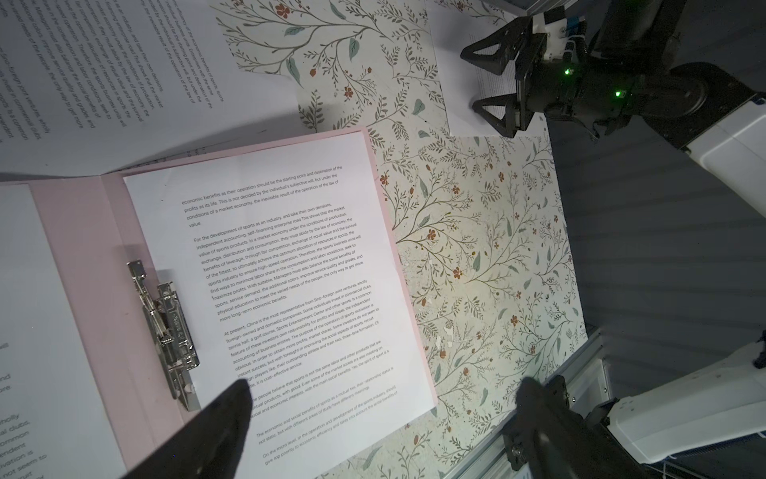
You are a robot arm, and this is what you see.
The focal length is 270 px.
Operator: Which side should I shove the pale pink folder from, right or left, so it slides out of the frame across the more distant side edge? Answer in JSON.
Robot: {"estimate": "left"}
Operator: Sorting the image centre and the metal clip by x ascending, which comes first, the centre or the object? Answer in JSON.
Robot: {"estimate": "the object"}
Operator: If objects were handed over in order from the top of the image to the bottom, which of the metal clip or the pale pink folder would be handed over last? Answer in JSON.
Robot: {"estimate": "the metal clip"}
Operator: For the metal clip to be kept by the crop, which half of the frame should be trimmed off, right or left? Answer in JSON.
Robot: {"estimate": "right"}
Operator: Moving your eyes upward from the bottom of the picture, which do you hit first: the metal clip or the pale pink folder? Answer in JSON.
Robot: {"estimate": "the metal clip"}
